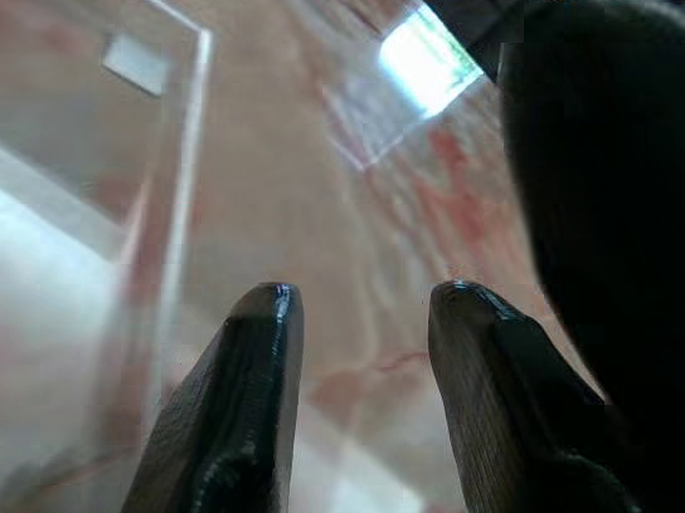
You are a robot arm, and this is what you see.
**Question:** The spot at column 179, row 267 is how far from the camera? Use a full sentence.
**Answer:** In this image, the depth of the spot at column 179, row 267 is roughly 13.8cm.

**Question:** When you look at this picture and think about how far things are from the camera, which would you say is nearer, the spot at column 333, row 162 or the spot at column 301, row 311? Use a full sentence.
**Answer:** Of the spot at column 301, row 311 and the spot at column 333, row 162, the one nearer the lens is the spot at column 301, row 311.

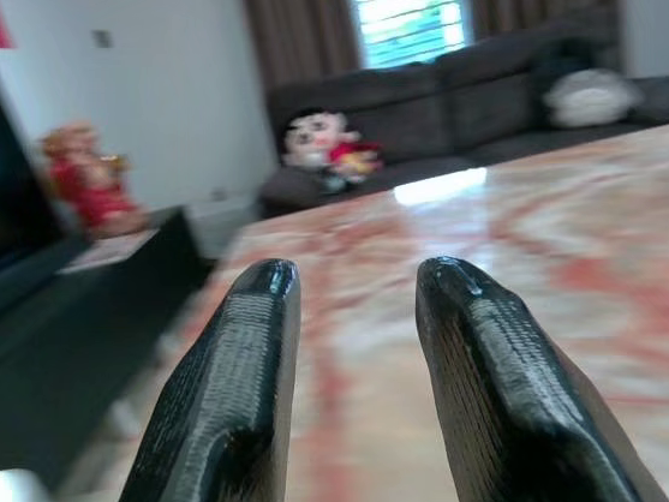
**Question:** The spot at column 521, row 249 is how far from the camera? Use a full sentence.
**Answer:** In this image, the depth of the spot at column 521, row 249 is roughly 48.9cm.

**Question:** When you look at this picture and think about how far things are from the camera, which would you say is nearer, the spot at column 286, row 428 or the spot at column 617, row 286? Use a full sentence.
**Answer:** Of the spot at column 617, row 286 and the spot at column 286, row 428, the one nearer the lens is the spot at column 286, row 428.

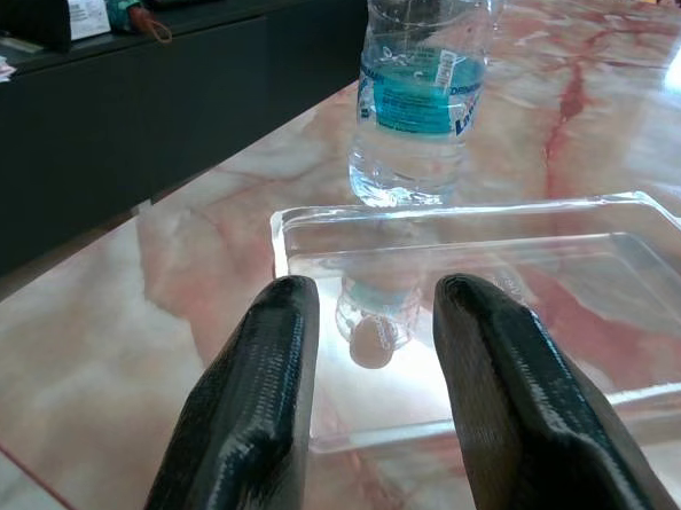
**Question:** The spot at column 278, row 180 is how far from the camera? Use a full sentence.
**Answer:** In this image, the depth of the spot at column 278, row 180 is roughly 23.8cm.

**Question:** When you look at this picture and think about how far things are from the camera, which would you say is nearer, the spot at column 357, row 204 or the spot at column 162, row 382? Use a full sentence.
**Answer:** Of the spot at column 162, row 382 and the spot at column 357, row 204, the one nearer the lens is the spot at column 162, row 382.

